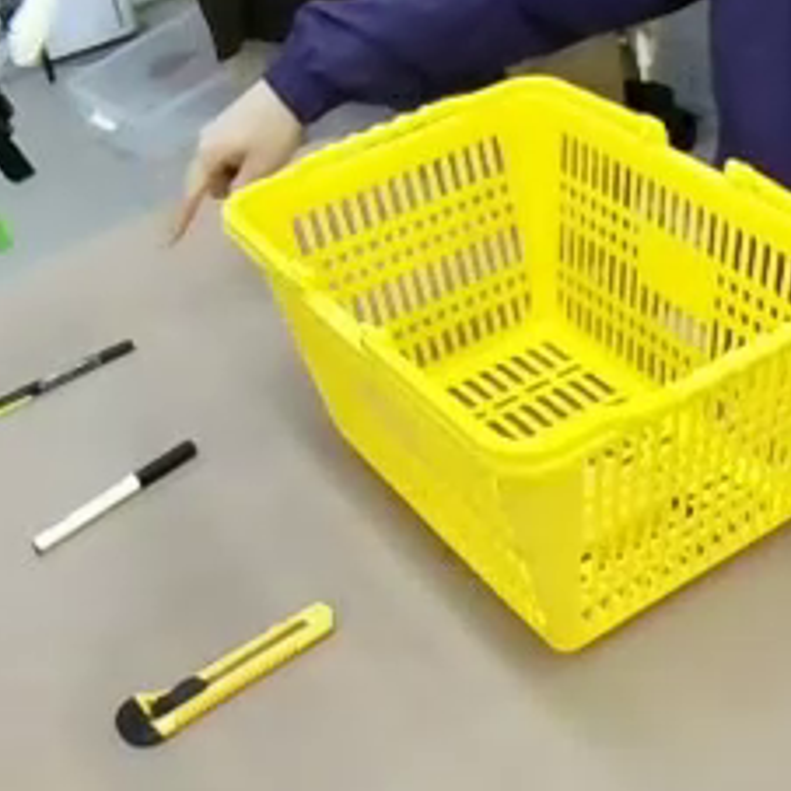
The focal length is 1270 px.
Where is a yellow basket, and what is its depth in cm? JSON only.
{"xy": [579, 337], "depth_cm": 92.6}
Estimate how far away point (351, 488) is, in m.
0.846
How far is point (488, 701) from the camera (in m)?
0.707
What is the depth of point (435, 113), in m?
0.822
